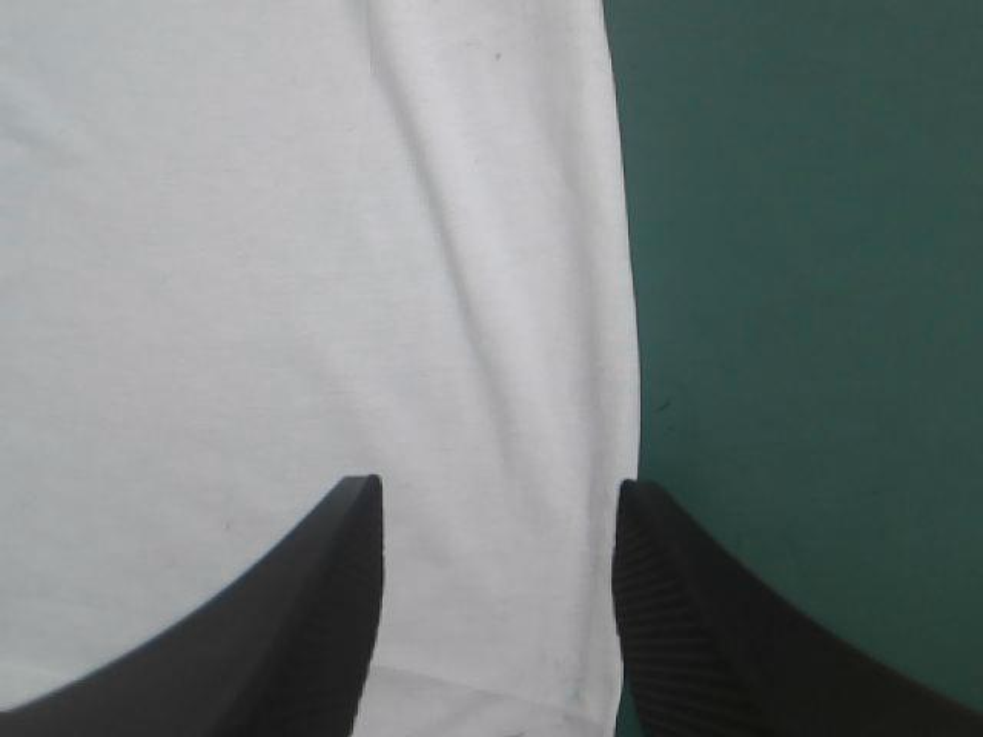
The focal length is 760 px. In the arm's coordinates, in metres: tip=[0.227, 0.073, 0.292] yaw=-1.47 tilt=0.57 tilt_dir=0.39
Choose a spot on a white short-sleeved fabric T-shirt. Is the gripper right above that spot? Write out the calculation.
White short-sleeved fabric T-shirt: at (315, 234)
Going straight down, the gripper lands at: (577, 495)
Gap right in the image ~ -0.125 m
Gap up in the image ~ 0.120 m
Image right, in the arm's axes = (cos(yaw), sin(yaw)) = (cos(-1.47), sin(-1.47)) = (0.101, -0.995)
Image up, in the arm's axes = (-sin(yaw), cos(yaw)) = (0.995, 0.101)
Move = gap right * image right + gap up * image up = -0.125 * (0.101, -0.995) + 0.120 * (0.995, 0.101) = (0.107, 0.136) m
Goal = tip + move = (0.227, 0.073) + (0.107, 0.136) = (0.334, 0.209) m
Distance to move = sqrt(0.107**2 + 0.136**2) = 0.173 m
Lined up (within 0.02 m)? 0.173 >= 0.02, so no
